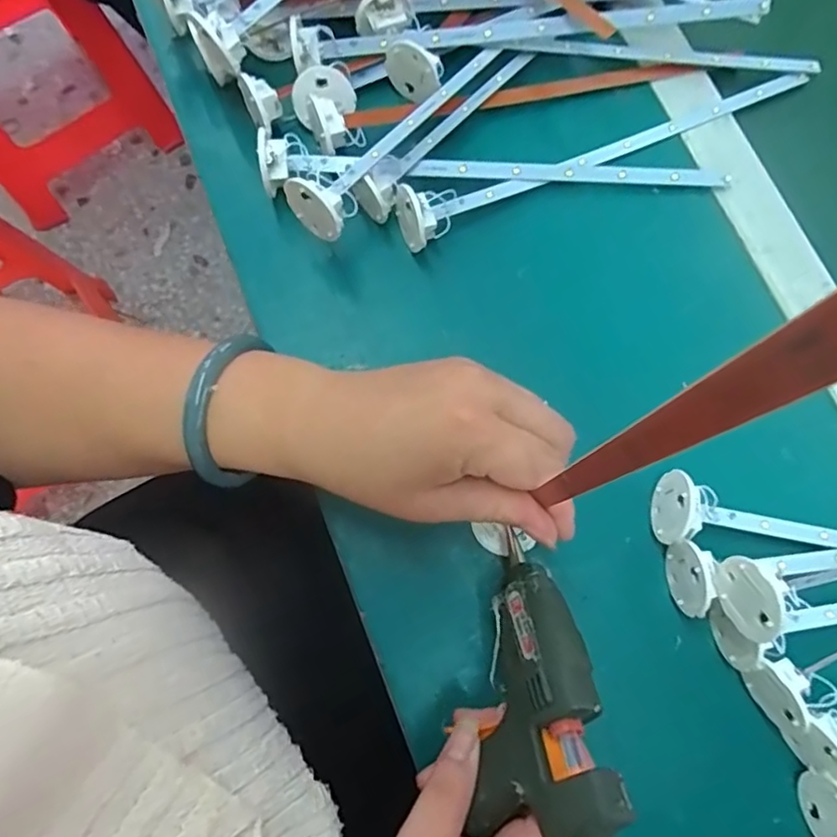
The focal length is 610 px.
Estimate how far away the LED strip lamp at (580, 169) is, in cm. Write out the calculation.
Edges: (406, 175), (809, 79)
Physical size: about 25.7 cm
Apparent size = sqrt((809 - 406)^2 + (175 - 79)^2) = 414 px
Depth = focal length * physical size / apparent size = 610 * 25.7 / 414 = 37.9 cm
